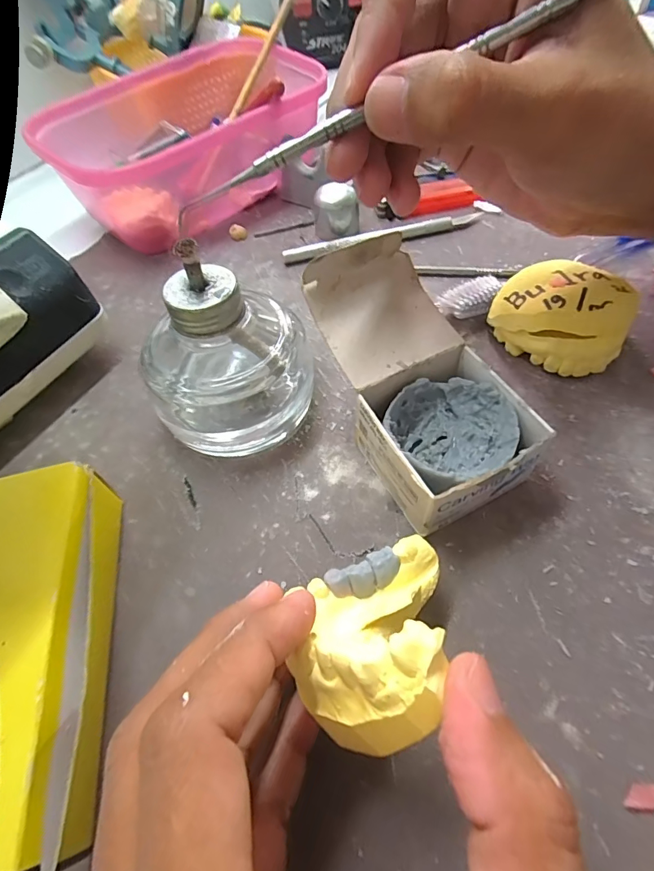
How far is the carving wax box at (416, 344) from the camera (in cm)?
17.6
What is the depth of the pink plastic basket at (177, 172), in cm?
31.8
